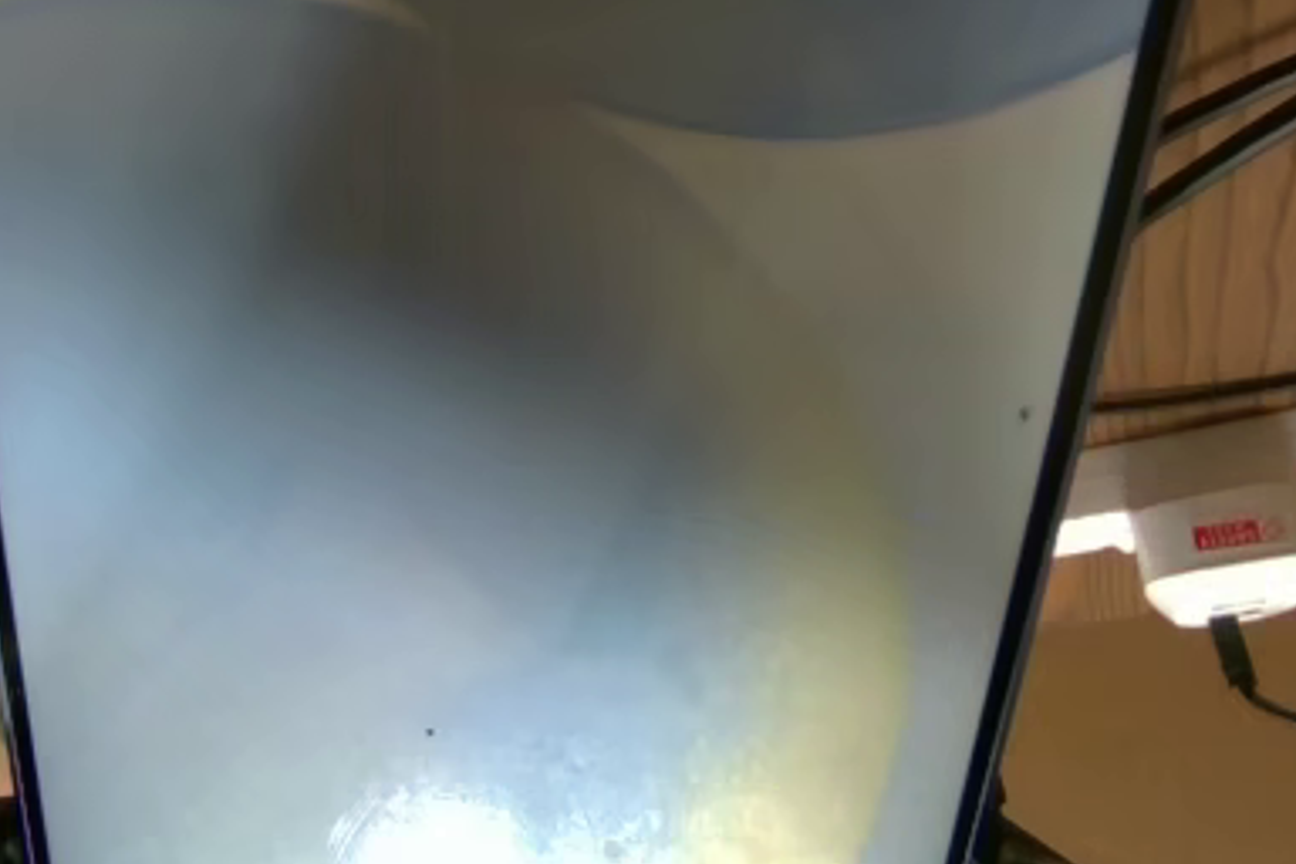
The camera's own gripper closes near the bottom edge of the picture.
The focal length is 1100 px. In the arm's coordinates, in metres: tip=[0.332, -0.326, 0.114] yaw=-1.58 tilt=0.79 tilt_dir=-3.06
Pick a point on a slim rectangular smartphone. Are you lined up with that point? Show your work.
Slim rectangular smartphone: at (534, 200)
Spot straight below the gripper: (502, 861)
Error right in the picture ≈ 0.006 m
Error up in the picture ≈ 0.042 m
Picture right, in the arm's axes = (cos(yaw), sin(yaw)) = (cos(-1.58), sin(-1.58)) = (-0.009, -1.000)
Picture up, in the arm's axes = (-sin(yaw), cos(yaw)) = (1.000, -0.009)
Move = error right × picture right + error up × picture up = 0.006 × (-0.009, -1.000) + 0.042 × (1.000, -0.009) = (0.042, -0.006) m
New position = tip + move = (0.332, -0.326) + (0.042, -0.006) = (0.374, -0.332) m
Length of the move = √(0.042² + (-0.006)²) = 0.042 m
Lined up (within 0.02 m)? 0.042 ≥ 0.02, so no
